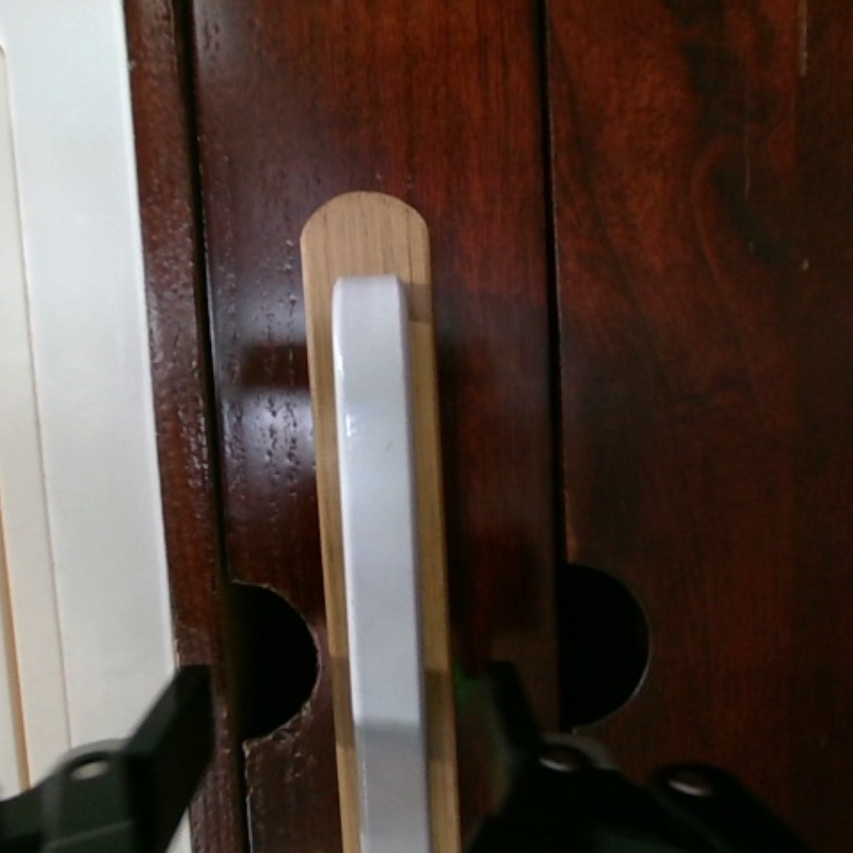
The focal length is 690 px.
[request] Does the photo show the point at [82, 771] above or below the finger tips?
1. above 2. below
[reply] 2
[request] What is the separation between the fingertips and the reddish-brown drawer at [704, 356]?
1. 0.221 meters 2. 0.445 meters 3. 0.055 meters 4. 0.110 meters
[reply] 4
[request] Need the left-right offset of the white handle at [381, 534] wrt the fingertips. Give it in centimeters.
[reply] Right 1.1 centimeters
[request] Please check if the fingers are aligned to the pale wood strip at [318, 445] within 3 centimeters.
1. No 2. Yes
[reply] 1
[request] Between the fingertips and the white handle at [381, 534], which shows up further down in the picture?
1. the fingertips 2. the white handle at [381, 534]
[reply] 1
